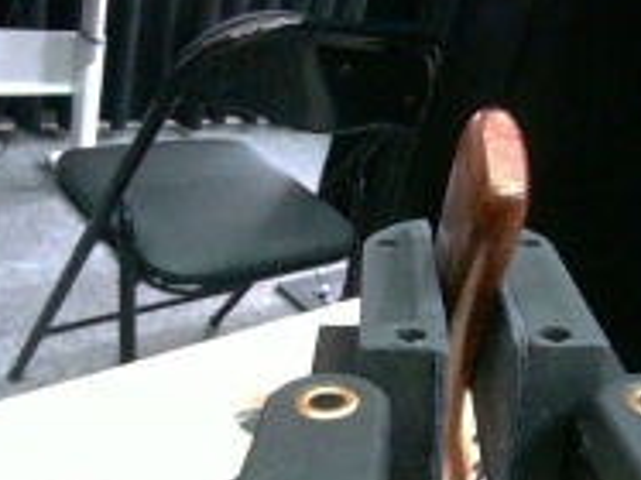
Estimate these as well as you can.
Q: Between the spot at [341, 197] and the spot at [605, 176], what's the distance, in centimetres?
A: 54.2 centimeters
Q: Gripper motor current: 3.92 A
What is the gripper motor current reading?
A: The gripper motor current is 3.92 A.
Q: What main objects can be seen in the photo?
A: a black folding chair, a brown object in a gripper, a white surface, dark curtains
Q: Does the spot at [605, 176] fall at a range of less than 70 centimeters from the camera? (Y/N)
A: N
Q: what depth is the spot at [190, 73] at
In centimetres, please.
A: 82.3 centimeters
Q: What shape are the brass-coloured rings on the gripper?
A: round rings
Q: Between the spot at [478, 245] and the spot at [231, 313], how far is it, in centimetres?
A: 159.6 centimeters
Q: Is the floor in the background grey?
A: Yes, the floor is grey.
